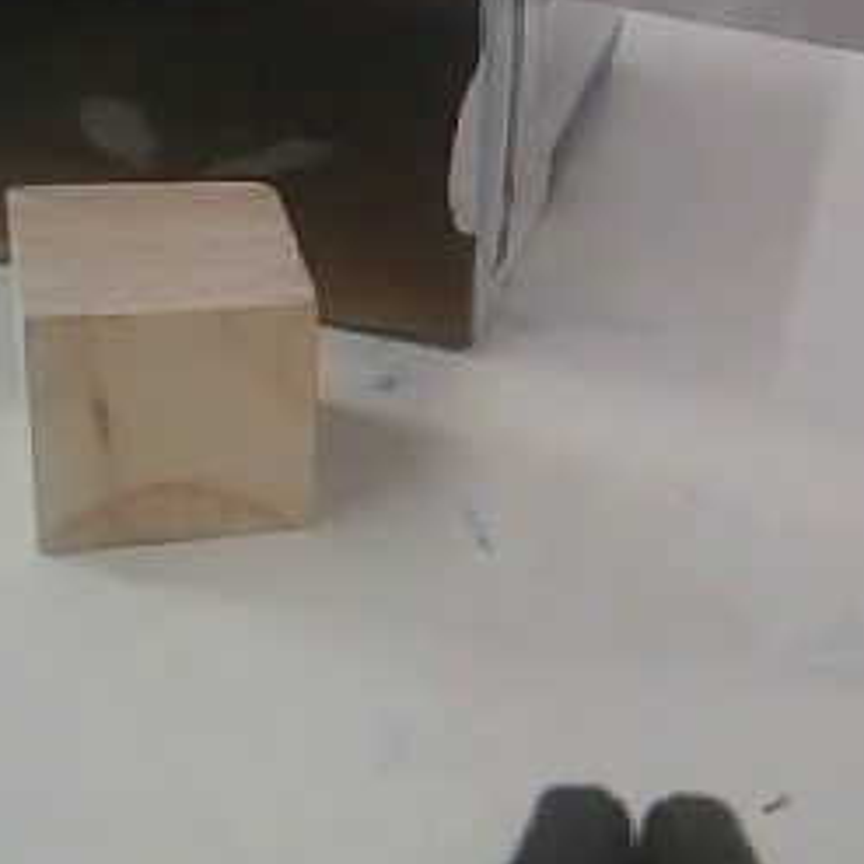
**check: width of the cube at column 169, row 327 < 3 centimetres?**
No

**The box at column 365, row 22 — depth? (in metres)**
About 0.645 metres

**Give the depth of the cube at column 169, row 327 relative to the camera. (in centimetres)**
About 36.1 centimetres

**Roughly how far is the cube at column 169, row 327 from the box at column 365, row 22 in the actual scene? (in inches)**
About 12.4 inches

